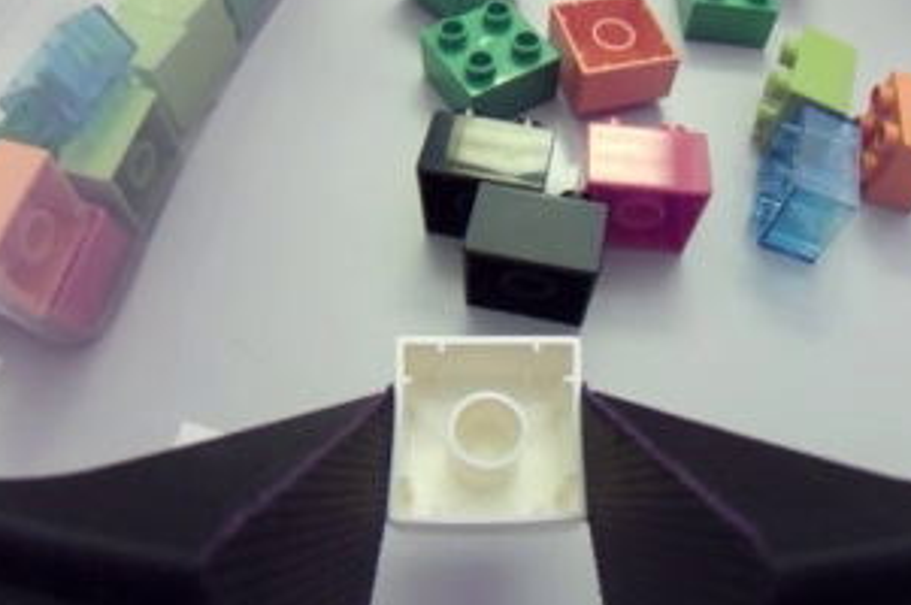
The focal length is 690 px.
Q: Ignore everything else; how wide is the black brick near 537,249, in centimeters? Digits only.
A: 3
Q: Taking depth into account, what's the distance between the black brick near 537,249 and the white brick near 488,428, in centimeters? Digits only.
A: 5
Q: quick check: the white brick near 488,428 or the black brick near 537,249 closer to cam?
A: white brick
